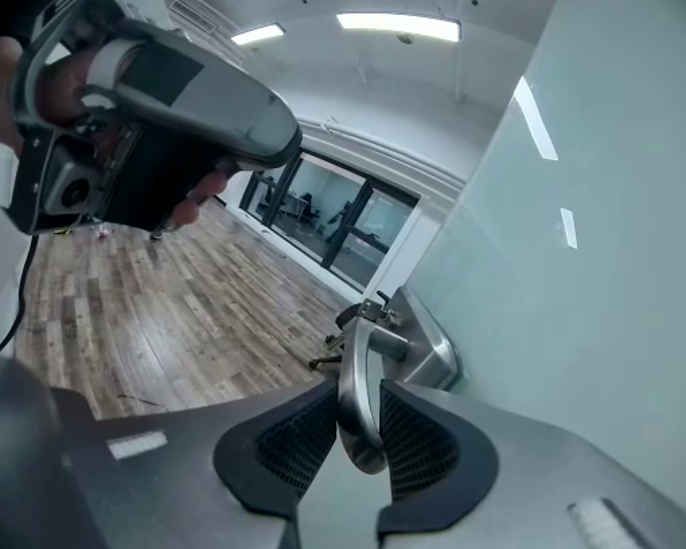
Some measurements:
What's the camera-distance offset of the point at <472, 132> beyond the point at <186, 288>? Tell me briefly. 0.52 meters behind.
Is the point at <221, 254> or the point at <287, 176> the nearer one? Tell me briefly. The point at <221, 254> is nearer.
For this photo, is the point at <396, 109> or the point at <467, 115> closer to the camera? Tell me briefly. The point at <467, 115> is nearer.
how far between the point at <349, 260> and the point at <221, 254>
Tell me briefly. My estimate is 1.79 meters.
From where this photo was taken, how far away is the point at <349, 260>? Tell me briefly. Roughly 3.17 meters.
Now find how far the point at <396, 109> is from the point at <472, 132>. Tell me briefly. It's about 1.07 meters.
